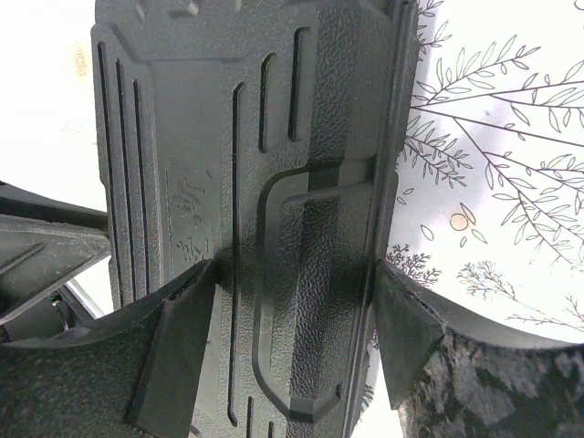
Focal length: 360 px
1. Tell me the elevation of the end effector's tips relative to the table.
4.1 cm
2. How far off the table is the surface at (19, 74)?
0.0 cm
